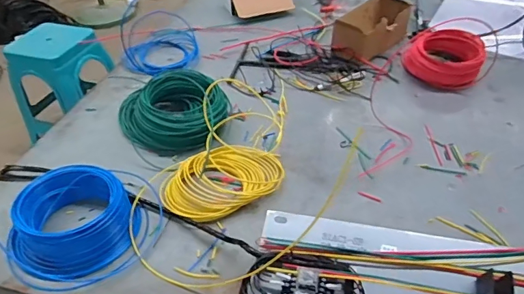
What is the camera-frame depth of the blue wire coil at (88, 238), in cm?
73.4
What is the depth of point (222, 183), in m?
0.797
